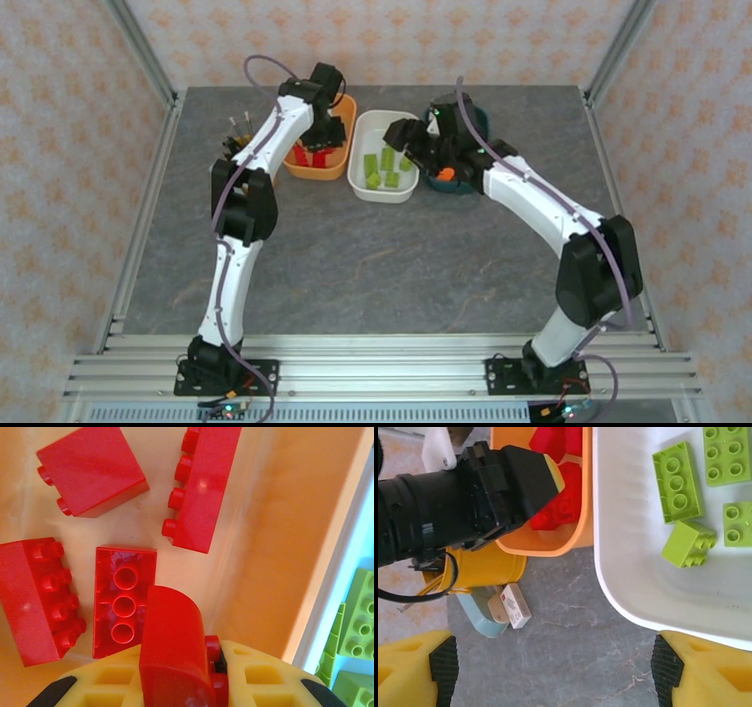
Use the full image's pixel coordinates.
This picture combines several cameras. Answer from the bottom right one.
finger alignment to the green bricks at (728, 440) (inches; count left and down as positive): -5.1, -0.9
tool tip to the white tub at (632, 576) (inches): 7.5
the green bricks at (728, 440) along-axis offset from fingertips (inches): 6.9
